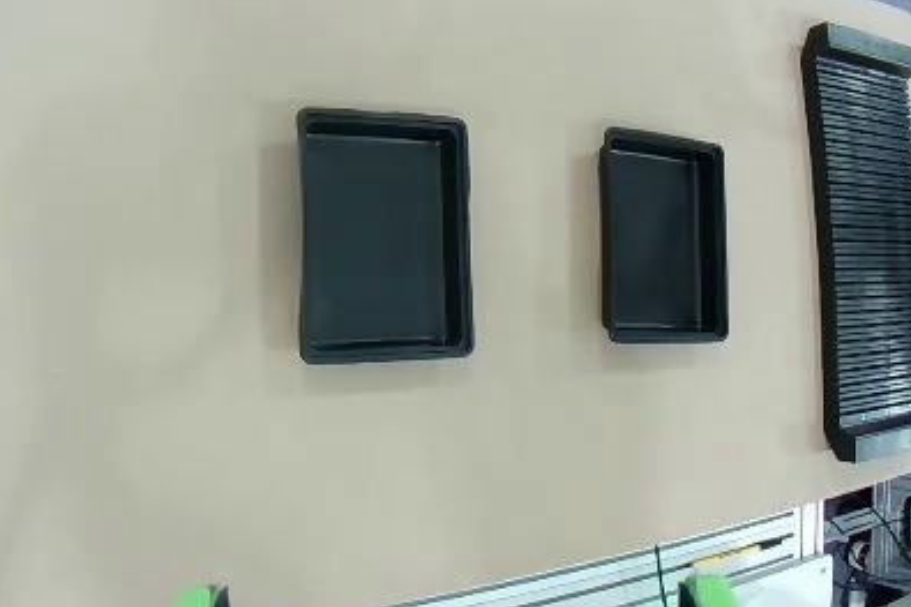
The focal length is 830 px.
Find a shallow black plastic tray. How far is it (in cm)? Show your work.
Pixel: (386, 176)
Edges: (306, 236), (468, 235)
Size in pixels = sqrt((468 - 306)**2 + (236 - 235)**2) = 162 px
True size ~ 12.7 cm
Distance from the camera = focal length * true size / size in pixels = 830 * 12.7 / 162 = 65.1 cm
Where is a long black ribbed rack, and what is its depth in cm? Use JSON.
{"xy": [856, 72], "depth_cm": 85.2}
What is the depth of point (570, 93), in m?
0.721
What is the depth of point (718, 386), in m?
0.795
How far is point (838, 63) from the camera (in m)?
0.840
